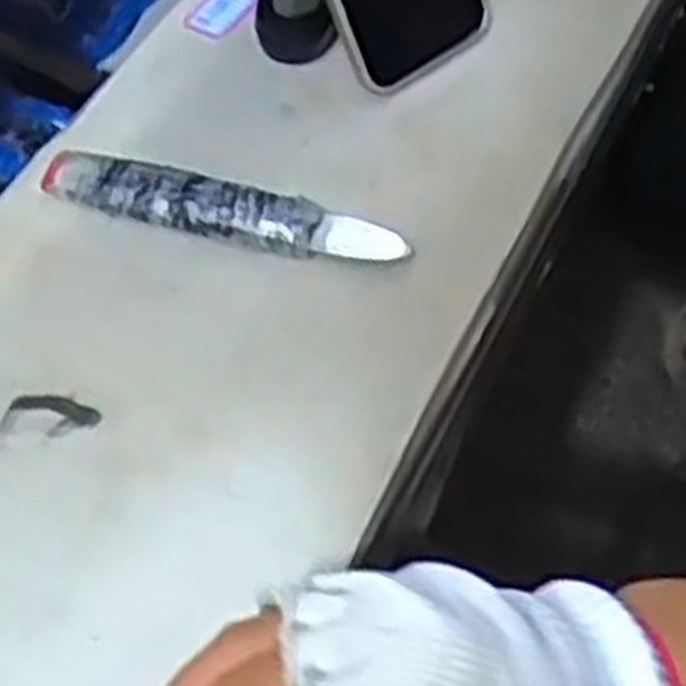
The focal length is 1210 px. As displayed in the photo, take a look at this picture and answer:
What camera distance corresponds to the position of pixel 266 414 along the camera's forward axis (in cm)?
49.0

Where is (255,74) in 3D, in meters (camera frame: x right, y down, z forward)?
(-0.043, -0.133, 0.590)

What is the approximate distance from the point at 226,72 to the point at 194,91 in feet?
0.103

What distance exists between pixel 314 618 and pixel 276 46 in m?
0.332

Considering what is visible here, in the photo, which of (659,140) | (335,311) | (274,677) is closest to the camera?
(274,677)

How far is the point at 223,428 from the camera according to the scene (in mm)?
485

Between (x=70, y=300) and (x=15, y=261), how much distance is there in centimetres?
3.4

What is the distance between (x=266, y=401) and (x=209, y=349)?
0.034 m

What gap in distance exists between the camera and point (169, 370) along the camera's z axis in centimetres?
49.8

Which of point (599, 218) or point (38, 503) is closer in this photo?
point (38, 503)

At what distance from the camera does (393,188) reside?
21.52 inches

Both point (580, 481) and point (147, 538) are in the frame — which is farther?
point (580, 481)

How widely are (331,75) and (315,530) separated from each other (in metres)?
0.228

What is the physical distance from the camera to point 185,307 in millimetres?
513

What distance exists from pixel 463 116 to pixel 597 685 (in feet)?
1.018

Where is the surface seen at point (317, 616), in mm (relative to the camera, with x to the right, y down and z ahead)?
(-7, 78, 352)

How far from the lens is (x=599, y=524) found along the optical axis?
127.6 centimetres

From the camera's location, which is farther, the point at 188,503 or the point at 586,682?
the point at 188,503

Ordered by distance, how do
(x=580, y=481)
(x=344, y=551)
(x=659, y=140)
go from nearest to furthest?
1. (x=344, y=551)
2. (x=659, y=140)
3. (x=580, y=481)

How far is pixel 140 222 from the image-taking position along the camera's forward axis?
1.744ft

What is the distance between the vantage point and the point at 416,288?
521mm

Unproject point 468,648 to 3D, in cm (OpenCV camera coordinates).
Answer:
(3.2, 7.8, 32.0)

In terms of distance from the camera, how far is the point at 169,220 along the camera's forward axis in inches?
20.85
